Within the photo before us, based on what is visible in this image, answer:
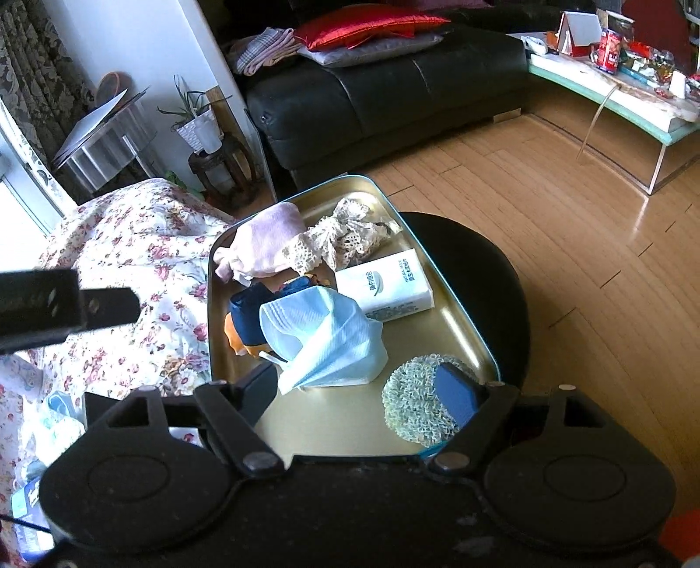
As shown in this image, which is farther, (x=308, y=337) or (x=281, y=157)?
(x=281, y=157)

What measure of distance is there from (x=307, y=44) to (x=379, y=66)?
8.28 inches

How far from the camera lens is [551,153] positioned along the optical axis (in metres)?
0.868

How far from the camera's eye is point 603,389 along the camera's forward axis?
1.518 ft

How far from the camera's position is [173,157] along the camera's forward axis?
37.19 inches

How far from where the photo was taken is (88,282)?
413 mm

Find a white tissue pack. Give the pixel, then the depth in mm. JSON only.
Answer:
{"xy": [384, 288], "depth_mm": 251}

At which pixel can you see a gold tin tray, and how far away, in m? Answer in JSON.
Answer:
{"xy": [460, 328], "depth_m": 0.235}

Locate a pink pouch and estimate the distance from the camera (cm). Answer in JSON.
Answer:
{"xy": [267, 245], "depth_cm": 29.3}

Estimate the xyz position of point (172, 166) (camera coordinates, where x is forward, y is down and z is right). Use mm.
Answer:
(969, -431, -656)

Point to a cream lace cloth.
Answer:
(346, 235)

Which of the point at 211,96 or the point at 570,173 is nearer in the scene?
the point at 570,173

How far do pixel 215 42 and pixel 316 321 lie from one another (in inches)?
42.70

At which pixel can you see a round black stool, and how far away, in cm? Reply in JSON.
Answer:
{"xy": [480, 271], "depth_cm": 35.8}

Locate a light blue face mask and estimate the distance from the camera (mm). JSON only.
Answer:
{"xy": [319, 336], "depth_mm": 204}

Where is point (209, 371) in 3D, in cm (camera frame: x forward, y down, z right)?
(27.6, 7.8, -13.7)

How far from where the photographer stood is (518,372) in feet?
0.946

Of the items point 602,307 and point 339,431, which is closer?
point 339,431

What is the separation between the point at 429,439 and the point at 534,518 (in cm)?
14.5

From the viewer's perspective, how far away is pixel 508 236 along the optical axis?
0.731 meters

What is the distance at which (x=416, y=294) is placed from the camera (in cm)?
24.2

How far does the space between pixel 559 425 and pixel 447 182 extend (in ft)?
3.021

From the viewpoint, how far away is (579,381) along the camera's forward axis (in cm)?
48.9
